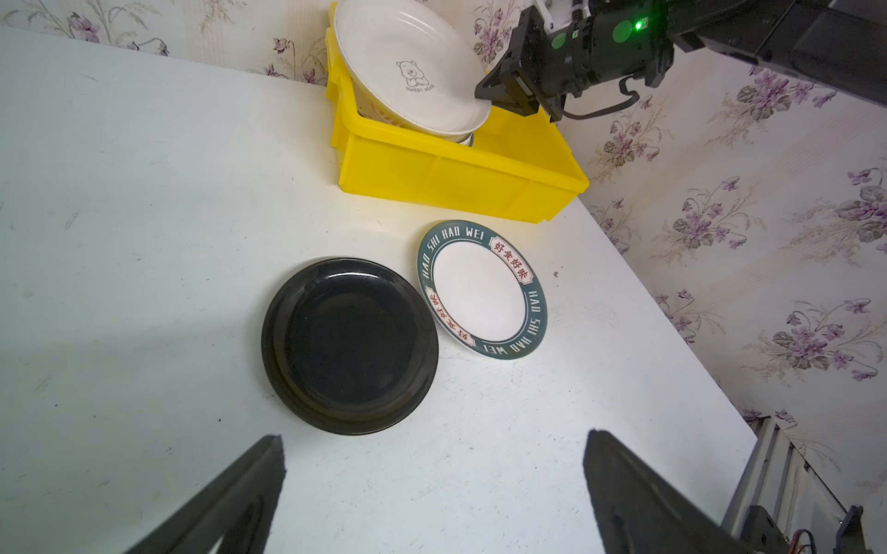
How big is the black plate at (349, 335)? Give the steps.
Actual span ~ 14.6 cm
Opposite edges: (349, 258), (349, 434)
Span in the image = 434 - 258 = 176 px
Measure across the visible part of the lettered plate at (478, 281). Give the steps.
Actual span ~ 17.8 cm
Opposite edges: (424, 237), (539, 343)
Span in the image = sqrt((539 - 424)**2 + (343 - 237)**2) = 156 px
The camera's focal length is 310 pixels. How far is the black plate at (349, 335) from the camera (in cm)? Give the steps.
Depth = focal length * actual span / span in the image = 310 * 14.6 / 176 = 25.7 cm
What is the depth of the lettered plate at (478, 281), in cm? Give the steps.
Depth = focal length * actual span / span in the image = 310 * 17.8 / 156 = 35.4 cm
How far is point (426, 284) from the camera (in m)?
0.340
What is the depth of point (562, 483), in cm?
30.1
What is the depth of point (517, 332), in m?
0.369
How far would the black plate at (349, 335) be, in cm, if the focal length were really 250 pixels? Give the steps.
Depth = focal length * actual span / span in the image = 250 * 14.6 / 176 = 20.7 cm
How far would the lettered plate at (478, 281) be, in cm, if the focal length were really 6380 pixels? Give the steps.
Depth = focal length * actual span / span in the image = 6380 * 17.8 / 156 = 728.0 cm
